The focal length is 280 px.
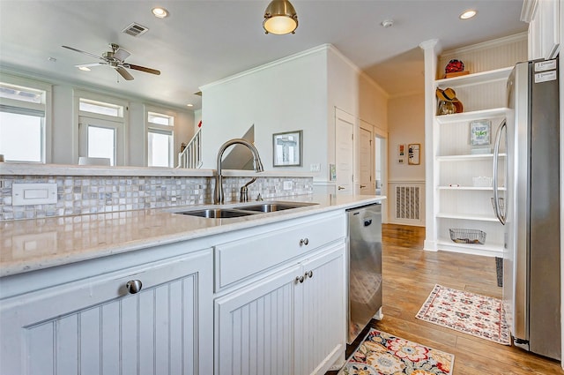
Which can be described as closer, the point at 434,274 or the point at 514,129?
the point at 514,129

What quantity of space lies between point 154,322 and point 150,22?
12.8ft

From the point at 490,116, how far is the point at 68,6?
17.6ft

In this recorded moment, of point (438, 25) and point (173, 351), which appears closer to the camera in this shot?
point (173, 351)

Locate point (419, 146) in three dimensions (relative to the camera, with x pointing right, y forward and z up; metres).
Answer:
(2.97, 5.96, 0.89)

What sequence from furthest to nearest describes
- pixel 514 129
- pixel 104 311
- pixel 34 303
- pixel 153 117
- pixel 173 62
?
pixel 153 117 → pixel 173 62 → pixel 514 129 → pixel 104 311 → pixel 34 303

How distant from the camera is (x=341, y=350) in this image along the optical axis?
151 cm

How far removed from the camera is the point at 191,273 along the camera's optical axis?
2.51 ft

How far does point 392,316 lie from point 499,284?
1388mm

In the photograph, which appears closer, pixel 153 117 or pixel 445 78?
pixel 445 78

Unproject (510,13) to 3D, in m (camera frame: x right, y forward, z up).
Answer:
(2.62, 3.17, 1.99)

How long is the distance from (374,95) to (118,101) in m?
5.74

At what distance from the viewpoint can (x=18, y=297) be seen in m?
0.50

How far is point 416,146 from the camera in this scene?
5.99m

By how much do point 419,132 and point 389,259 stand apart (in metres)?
3.64

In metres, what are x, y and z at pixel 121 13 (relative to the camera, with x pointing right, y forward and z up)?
(-1.90, 3.27, 2.05)

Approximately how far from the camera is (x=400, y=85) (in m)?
5.59

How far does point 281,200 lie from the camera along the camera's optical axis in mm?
1882

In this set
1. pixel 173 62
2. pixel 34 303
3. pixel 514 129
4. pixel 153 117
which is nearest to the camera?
pixel 34 303

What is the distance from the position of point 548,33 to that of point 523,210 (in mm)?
1187

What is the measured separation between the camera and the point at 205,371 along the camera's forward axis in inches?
31.6

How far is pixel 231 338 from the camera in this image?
88cm

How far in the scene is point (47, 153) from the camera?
5.40 m
